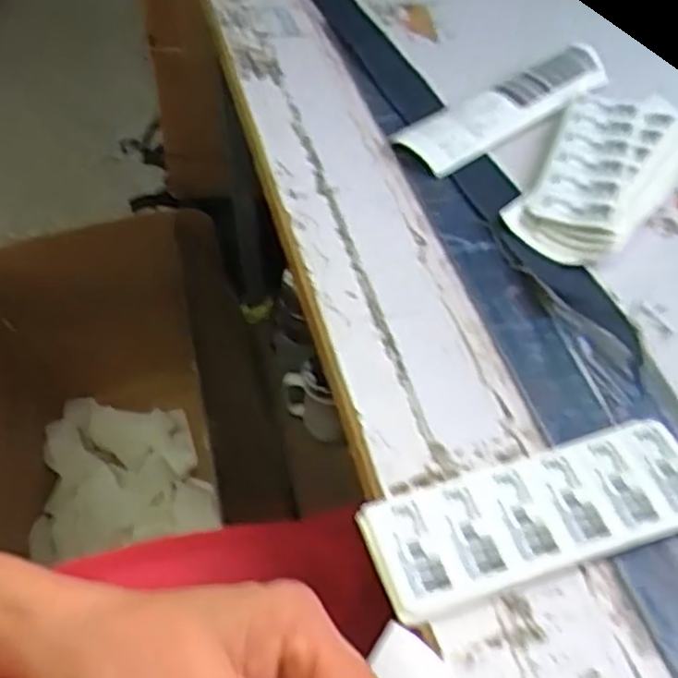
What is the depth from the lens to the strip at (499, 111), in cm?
55.4
